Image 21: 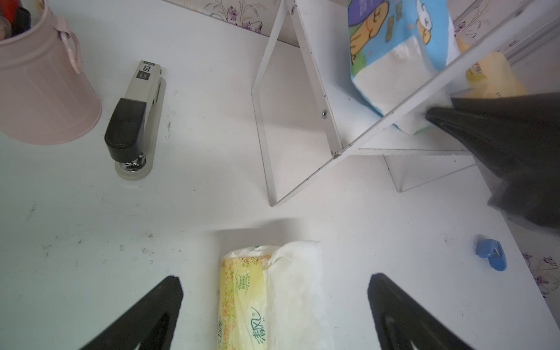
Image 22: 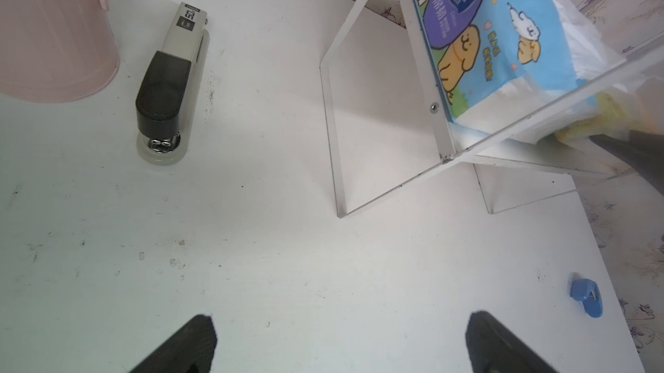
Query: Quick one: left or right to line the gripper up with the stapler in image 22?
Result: left
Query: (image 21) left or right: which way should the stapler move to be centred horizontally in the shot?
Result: right
